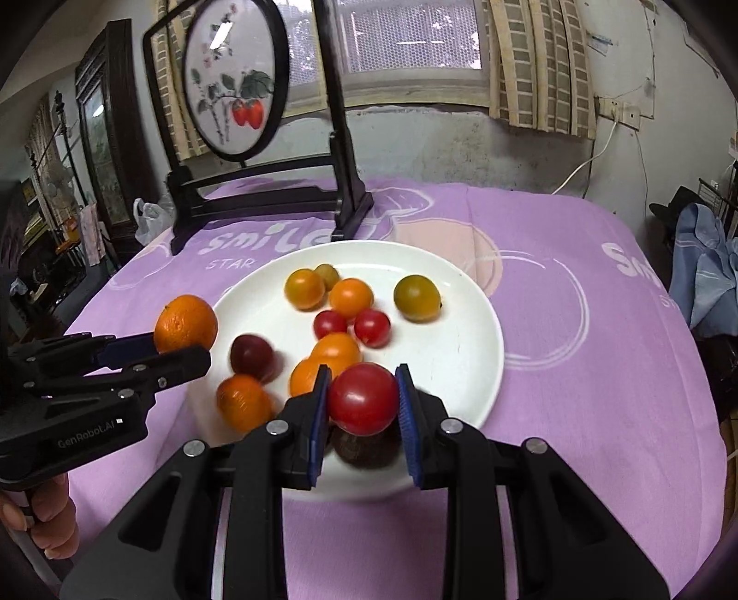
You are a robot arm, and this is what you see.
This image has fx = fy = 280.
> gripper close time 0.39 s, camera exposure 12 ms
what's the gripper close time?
The gripper close time is 0.39 s.
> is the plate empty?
No, there are several items on it.
> Given the spot at pixel <176, 293> and the red cherry tomato near <363, 398>, return the one farther from the camera.
the spot at pixel <176, 293>
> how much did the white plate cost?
Can't tell from the photo.
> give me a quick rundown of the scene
A white plate of small round fruit or tomatoes in red, orange and dark colors sits on a purple cloth with white lettering. A black gripper in front holds a round red one, and a second gripper at left has an orange one. Behind the plate there's a dark framed stand with a fruit picture, plus a window with patterned curtains.
